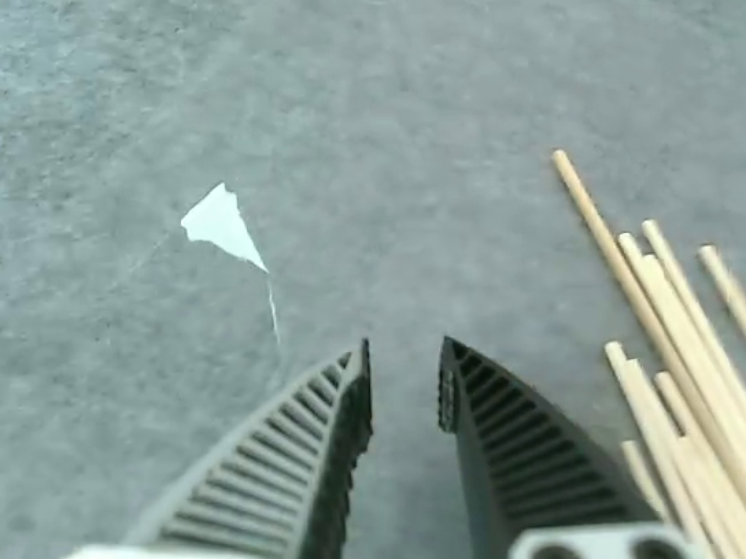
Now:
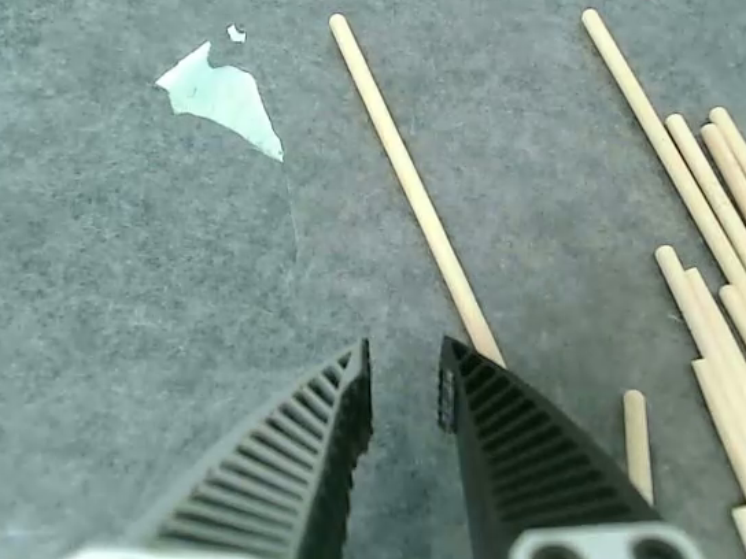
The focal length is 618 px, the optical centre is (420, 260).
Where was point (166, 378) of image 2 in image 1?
[170, 472]
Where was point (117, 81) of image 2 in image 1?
[133, 225]
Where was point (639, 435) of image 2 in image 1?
hidden
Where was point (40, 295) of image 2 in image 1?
[67, 404]
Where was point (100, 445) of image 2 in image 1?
[115, 533]
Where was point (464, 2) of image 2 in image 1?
[416, 152]
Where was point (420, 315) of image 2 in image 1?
[384, 412]
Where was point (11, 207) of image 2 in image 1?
[44, 332]
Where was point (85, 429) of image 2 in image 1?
[102, 519]
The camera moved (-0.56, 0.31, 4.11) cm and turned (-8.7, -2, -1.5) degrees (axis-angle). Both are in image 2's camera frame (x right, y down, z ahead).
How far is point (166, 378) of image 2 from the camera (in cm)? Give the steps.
In image 1: (170, 472)
Lens distortion: small
Corrected for the turn = (170, 472) rotated by (8.7, 2, 1.5) degrees = (200, 364)
Disparity in x = 200 - 166 = 34 px
Pixels from centre = 200 - 420 = -220 px
Depth = (focal length × move right - pixels from centre × move ahead) / disparity = (618 × (-0.56) - (-220) × 4.11) / 34 = (-346.08 - (-904.2)) / 34 = 558.12 / 34 = 16.4 cm
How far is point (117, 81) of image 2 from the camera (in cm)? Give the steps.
In image 1: (133, 225)
Lens distortion: small
Corrected for the turn = (133, 225) rotated by (8.7, 2, 1.5) degrees = (155, 123)
Disparity in y = 123 - 81 = 42 px
Pixels from centre = 123 - 260 = -137 px
Depth = (focal length × move down - pixels from centre × move ahead) / disparity = (618 × 0.31 - (-137) × 4.11) / 42 = (191.58 - (-563.07)) / 42 = 754.65 / 42 = 18.0 cm
